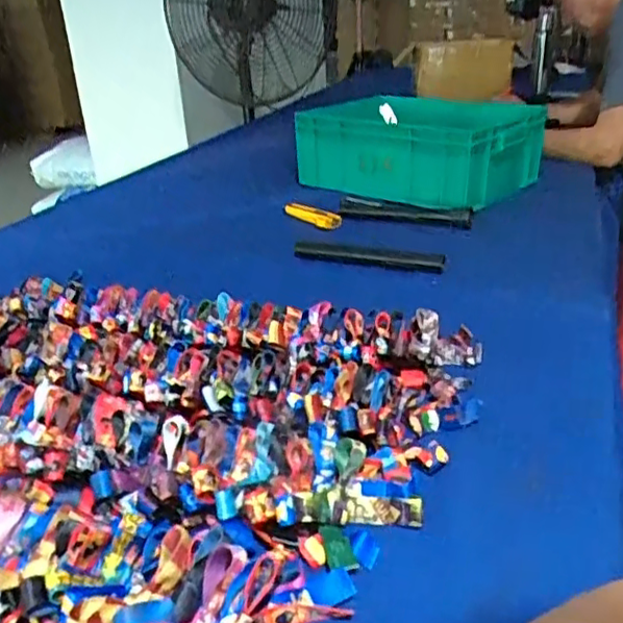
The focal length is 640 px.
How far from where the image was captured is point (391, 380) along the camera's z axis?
581mm

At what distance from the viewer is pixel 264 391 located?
2.009 feet

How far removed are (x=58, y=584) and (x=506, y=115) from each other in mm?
898

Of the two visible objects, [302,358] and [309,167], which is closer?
[302,358]

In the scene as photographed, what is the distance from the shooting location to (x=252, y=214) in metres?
1.18

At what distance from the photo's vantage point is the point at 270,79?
2.05 m

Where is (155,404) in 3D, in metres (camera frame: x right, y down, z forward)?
(-0.143, 0.086, 0.590)

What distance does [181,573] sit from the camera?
41.4cm

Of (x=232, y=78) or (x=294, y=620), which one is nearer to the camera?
(x=294, y=620)

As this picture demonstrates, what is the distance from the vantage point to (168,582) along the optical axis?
1.353 feet

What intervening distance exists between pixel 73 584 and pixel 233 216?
0.89 metres

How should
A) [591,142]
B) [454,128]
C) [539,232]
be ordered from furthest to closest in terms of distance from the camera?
1. [591,142]
2. [539,232]
3. [454,128]

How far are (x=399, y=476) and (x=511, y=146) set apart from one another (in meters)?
0.76

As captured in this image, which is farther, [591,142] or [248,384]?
[591,142]

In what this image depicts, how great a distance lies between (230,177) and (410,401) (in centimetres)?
73.6

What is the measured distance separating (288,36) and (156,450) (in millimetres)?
1625

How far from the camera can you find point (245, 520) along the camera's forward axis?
45.9 centimetres

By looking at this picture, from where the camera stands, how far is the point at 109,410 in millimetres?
557

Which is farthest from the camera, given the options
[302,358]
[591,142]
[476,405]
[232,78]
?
[232,78]

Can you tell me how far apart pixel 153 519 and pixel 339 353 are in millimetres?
248

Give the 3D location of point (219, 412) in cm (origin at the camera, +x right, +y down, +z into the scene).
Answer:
(-8.1, 8.9, 56.6)

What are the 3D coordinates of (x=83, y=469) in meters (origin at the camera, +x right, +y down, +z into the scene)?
(-0.173, 0.120, 0.489)

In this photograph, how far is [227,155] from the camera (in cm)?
118.2
